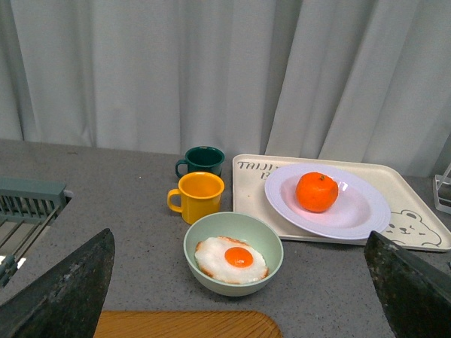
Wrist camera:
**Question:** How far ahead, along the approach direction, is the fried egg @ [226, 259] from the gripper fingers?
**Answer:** around 23.8 cm

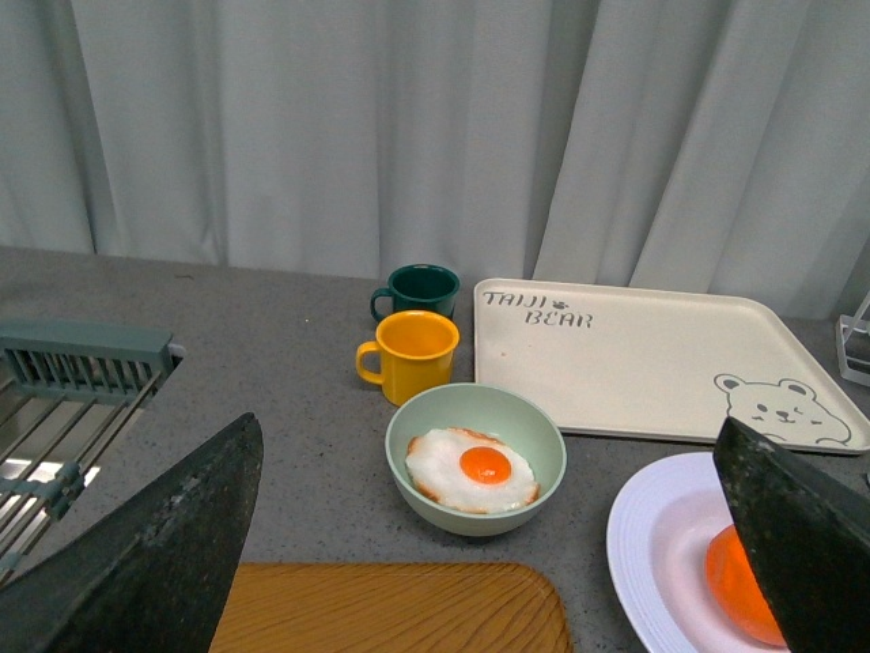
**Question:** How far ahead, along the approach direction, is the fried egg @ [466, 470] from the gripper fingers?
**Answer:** around 23.6 cm

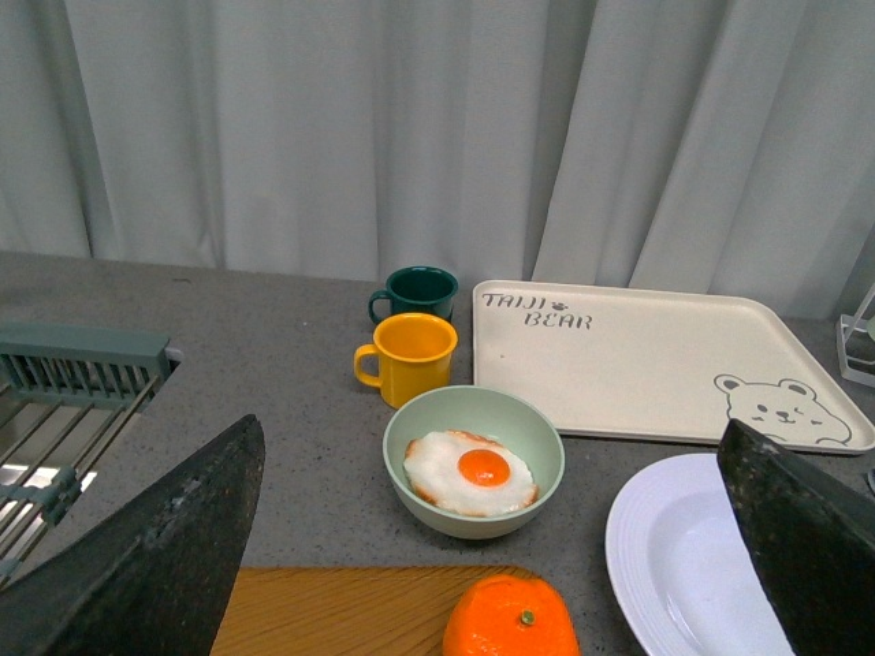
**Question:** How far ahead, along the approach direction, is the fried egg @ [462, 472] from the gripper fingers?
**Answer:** around 23.6 cm

